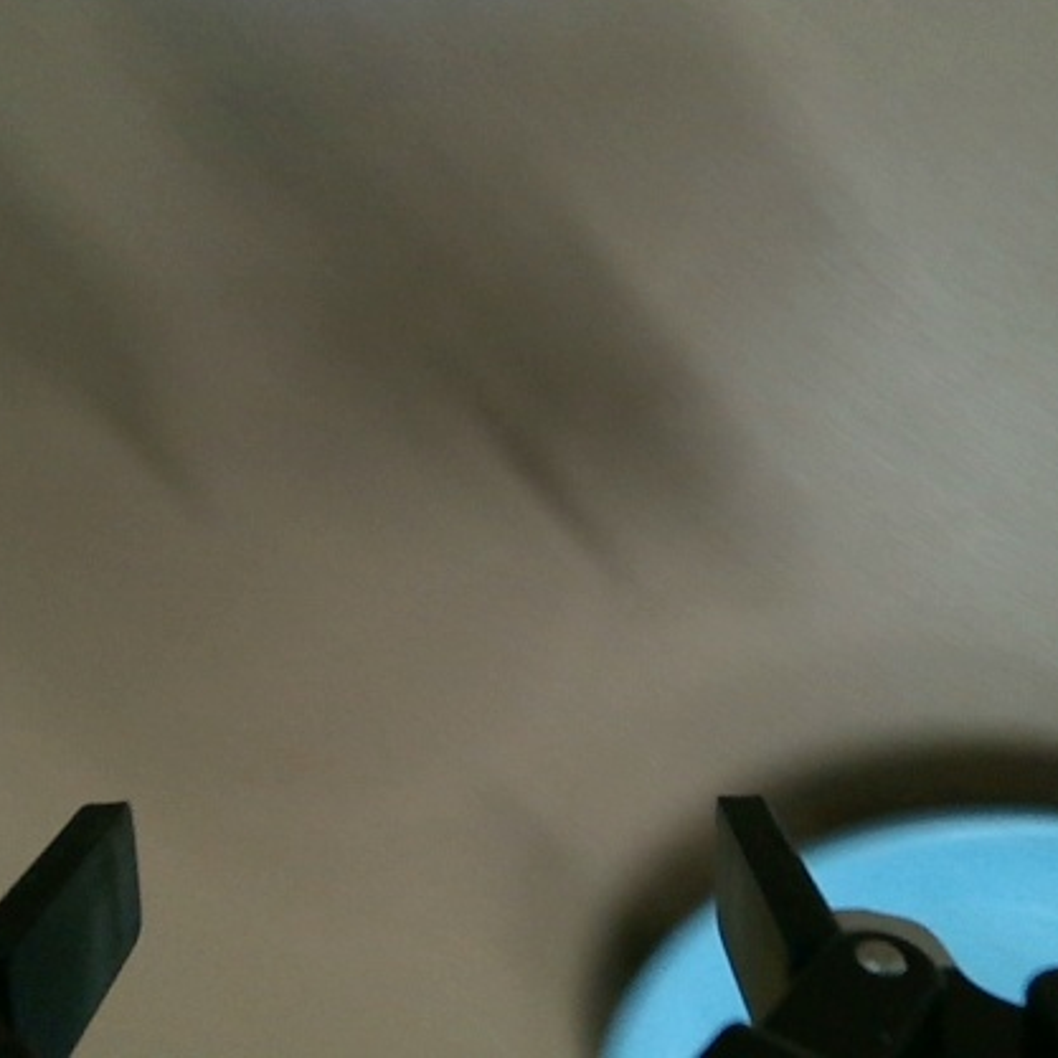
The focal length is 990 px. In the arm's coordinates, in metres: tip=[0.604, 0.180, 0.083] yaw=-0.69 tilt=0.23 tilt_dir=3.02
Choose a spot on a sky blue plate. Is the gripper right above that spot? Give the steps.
Sky blue plate: at (1049, 919)
Spot straight below the gripper: (513, 611)
Offset right in the picture ~ 0.130 m
Offset up in the picture ~ -0.069 m
Picture right, in the arm's axes = (cos(yaw), sin(yaw)) = (cos(-0.69), sin(-0.69)) = (0.771, -0.637)
Picture up, in the arm's axes = (-sin(yaw), cos(yaw)) = (0.637, 0.771)
Move = offset right * picture right + offset up * picture up = 0.130 * (0.771, -0.637) + (-0.069) * (0.637, 0.771) = (0.056, -0.136) m
Goal = tip + move = (0.604, 0.180) + (0.056, -0.136) = (0.660, 0.044) m
Distance to move = sqrt(0.056**2 + (-0.136)**2) = 0.147 m
Lined up (within 0.02 m)? 0.147 >= 0.02, so no
